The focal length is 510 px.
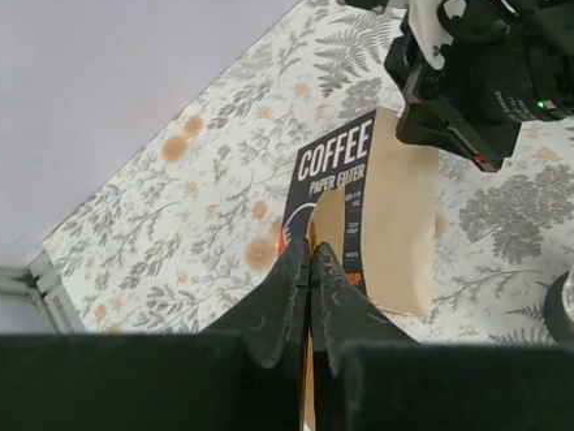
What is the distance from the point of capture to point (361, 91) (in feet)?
2.034

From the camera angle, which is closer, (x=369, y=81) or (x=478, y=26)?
(x=478, y=26)

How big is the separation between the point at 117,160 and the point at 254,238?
9.47 inches

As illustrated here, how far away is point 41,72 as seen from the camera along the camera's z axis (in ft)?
1.795

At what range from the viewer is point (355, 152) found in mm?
373

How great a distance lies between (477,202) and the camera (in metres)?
0.537

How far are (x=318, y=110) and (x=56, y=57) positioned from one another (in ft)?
0.992

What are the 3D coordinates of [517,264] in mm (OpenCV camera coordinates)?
(236, 51, 509)

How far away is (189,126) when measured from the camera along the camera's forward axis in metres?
0.702

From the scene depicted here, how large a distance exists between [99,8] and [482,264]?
0.483 meters

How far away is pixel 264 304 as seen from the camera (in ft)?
0.311

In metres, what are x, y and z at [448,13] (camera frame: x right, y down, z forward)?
(0.082, -0.103, 0.249)

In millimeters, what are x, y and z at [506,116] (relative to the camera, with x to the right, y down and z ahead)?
(118, -53, 263)

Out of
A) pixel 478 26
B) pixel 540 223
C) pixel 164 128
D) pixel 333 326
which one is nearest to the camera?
pixel 333 326

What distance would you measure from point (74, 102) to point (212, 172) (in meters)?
0.184

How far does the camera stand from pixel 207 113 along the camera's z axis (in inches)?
27.44

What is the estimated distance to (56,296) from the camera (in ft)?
2.402

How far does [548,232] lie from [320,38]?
1.217 ft

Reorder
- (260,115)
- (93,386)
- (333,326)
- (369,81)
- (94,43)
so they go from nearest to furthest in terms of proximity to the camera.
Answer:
(93,386), (333,326), (94,43), (369,81), (260,115)

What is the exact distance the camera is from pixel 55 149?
637 millimetres

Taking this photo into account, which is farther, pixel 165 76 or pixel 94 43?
pixel 165 76

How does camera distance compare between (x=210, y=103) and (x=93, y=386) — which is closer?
(x=93, y=386)

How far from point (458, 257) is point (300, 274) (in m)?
0.458
